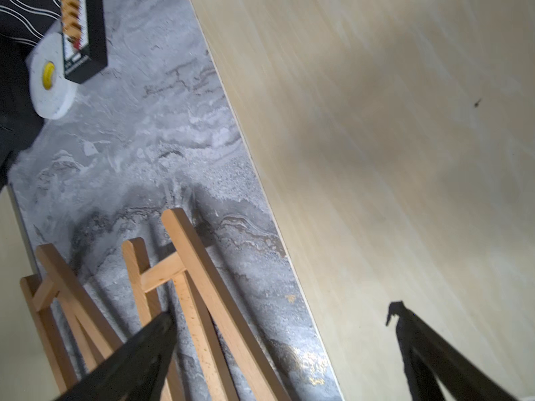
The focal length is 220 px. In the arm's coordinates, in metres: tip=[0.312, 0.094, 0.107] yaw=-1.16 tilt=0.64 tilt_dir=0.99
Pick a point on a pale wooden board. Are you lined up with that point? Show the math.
Pale wooden board: at (446, 205)
Where the gripper would land if it went straight down: (332, 269)
Gap right in the image ≈ 0.079 m
Gap up in the image ≈ 0.049 m
Image right, in the arm's axes = (cos(yaw), sin(yaw)) = (cos(-1.16), sin(-1.16)) = (0.399, -0.917)
Image up, in the arm's axes = (-sin(yaw), cos(yaw)) = (0.917, 0.399)
Move = gap right * image right + gap up * image up = 0.079 * (0.399, -0.917) + 0.049 * (0.917, 0.399) = (0.076, -0.053) m
New position = tip + move = (0.312, 0.094) + (0.076, -0.053) = (0.388, 0.041) m
Distance to move = sqrt(0.076^2 + (-0.053)^2) = 0.093 m
Lined up (within 0.02 m)? 0.093 >= 0.02, so no
